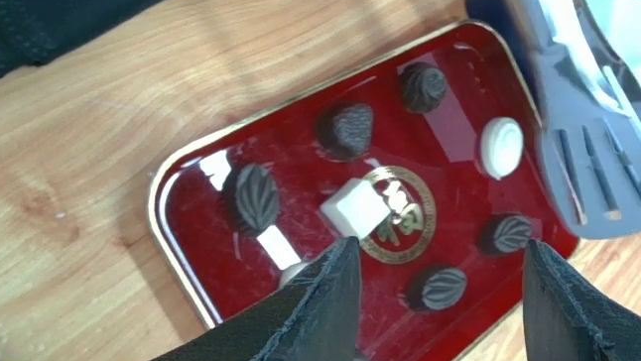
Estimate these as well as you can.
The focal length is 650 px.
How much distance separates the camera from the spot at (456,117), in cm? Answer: 39.3 cm
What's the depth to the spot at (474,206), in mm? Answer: 391 mm
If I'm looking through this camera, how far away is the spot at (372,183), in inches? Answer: 14.3 in
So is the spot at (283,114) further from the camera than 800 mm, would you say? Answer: No
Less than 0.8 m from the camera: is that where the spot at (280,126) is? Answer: Yes
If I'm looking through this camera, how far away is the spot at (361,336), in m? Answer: 0.347 m
